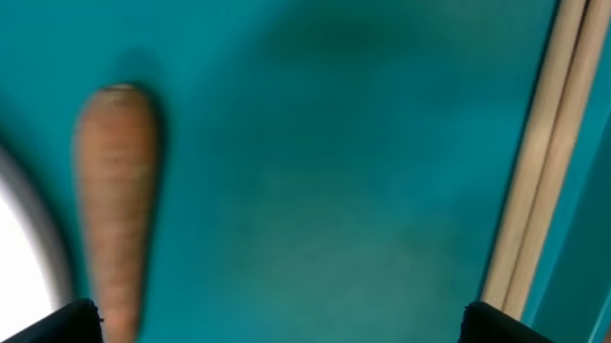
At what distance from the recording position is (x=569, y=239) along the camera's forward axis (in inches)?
6.06

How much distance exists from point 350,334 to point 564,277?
0.271 ft

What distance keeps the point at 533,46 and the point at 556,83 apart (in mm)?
14

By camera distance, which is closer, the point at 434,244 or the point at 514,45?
the point at 514,45

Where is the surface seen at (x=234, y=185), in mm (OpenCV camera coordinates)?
(-28, 5, 168)

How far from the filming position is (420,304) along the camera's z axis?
0.563 ft

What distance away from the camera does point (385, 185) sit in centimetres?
15.9

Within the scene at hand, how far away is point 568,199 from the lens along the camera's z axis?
0.494 feet

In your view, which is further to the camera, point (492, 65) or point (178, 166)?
point (178, 166)

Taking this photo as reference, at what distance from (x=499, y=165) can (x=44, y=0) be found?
0.585ft

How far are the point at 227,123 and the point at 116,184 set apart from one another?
4.6 centimetres

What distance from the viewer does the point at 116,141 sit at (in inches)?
5.61

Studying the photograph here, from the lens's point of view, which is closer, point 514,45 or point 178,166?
point 514,45

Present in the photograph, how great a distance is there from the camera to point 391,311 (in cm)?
17.5

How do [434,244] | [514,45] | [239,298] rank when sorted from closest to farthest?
[514,45] < [434,244] < [239,298]

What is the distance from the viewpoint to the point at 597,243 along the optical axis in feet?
0.481

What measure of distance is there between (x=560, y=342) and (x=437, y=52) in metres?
0.115

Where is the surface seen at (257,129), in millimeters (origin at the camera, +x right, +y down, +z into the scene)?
(-18, -16, 160)

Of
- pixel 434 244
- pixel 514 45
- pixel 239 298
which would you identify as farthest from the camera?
pixel 239 298

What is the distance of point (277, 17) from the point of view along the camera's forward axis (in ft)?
0.480

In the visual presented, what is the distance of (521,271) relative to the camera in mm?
160

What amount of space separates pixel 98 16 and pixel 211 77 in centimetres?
4.9

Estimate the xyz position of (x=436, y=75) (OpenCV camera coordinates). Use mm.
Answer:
(43, -32, 144)
